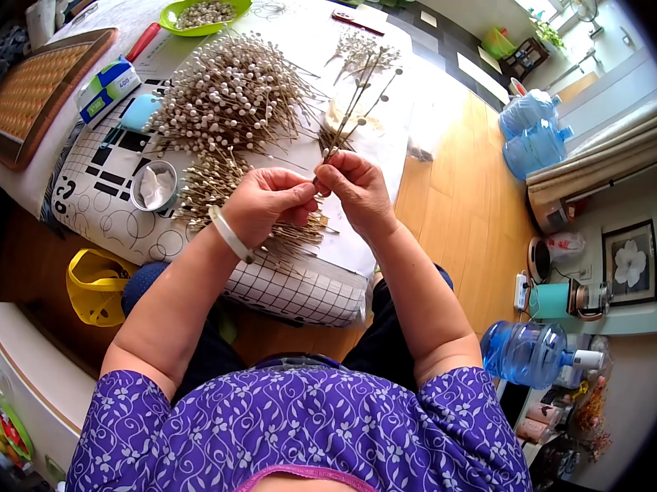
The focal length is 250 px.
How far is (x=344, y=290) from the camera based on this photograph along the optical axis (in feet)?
1.31

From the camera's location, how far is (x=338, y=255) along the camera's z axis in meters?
0.40

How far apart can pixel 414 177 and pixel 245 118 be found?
0.77 m

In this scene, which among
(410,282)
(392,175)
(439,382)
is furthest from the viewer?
(392,175)

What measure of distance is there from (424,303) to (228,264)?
0.24 metres

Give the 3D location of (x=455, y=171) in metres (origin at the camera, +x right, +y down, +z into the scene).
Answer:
(0.587, -0.335, 1.013)

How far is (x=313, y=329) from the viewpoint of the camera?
74.5cm

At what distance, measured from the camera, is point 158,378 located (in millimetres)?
202

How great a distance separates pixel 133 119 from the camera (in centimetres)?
32.2

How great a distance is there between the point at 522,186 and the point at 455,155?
1.829ft

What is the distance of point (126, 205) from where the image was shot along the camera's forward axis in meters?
0.31

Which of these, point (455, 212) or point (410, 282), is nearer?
point (410, 282)

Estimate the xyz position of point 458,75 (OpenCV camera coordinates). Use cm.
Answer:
(89.5, -113.2, 123.6)

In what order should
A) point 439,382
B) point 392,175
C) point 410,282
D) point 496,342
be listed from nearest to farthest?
point 439,382 < point 410,282 < point 392,175 < point 496,342

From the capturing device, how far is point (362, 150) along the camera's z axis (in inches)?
17.24

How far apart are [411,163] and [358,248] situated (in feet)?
2.30

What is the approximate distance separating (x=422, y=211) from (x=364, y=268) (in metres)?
0.63

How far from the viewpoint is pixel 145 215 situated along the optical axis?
1.053 ft

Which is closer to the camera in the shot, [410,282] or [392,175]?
[410,282]

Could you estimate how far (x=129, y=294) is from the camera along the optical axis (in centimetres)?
25.2

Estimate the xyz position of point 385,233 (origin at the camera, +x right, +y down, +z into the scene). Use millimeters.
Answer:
(66, -14, 286)

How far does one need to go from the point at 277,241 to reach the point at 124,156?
323 millimetres
